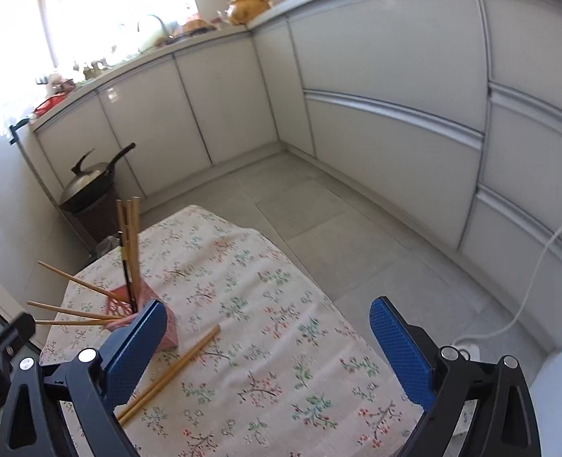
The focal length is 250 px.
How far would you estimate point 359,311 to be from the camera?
0.60 meters

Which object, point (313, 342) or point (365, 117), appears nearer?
point (313, 342)

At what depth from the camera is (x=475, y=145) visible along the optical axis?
38.4 cm

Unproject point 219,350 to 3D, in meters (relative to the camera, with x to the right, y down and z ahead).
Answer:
(-0.086, 0.174, 0.323)

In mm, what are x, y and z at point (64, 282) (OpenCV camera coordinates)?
(-878, 219, 732)

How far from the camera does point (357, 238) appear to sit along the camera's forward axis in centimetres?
80.4

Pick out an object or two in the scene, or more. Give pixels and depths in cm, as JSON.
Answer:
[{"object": "grey tiled floor", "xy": [314, 206], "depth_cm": 98.5}, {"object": "lidded wok", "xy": [89, 182], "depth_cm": 77.6}]

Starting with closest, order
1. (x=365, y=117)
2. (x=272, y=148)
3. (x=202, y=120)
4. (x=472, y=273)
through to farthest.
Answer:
1. (x=472, y=273)
2. (x=365, y=117)
3. (x=202, y=120)
4. (x=272, y=148)

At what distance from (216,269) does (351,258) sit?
445 millimetres

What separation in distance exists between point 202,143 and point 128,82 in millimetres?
508

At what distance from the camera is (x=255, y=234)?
51.2 cm

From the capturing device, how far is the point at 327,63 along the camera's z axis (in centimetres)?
68.1

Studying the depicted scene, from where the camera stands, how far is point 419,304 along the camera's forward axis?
0.57m

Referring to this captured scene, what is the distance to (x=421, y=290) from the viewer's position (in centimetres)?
59.9

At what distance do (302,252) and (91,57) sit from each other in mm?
1829

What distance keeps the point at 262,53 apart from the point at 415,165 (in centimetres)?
91.6

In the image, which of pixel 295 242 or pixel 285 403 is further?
pixel 295 242

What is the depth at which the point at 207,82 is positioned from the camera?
1.05m
